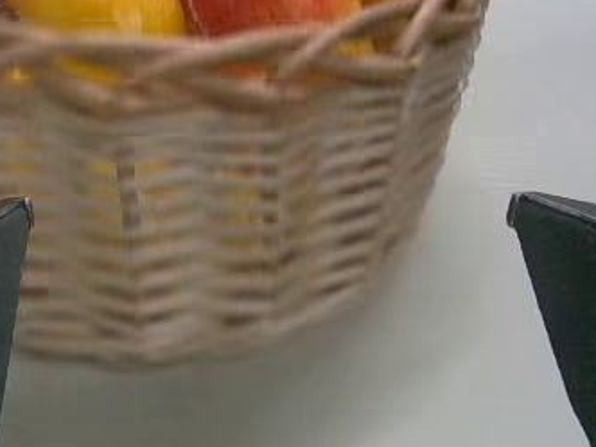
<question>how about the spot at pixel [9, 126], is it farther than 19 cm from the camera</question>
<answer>no</answer>
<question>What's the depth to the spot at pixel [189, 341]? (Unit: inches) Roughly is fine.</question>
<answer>7 in</answer>
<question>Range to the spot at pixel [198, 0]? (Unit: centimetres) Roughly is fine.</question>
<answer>19 cm</answer>
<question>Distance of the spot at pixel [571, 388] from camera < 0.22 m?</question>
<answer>yes</answer>
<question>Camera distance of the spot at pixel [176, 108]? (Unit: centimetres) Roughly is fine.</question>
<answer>14 cm</answer>
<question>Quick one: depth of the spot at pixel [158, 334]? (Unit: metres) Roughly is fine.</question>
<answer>0.18 m</answer>
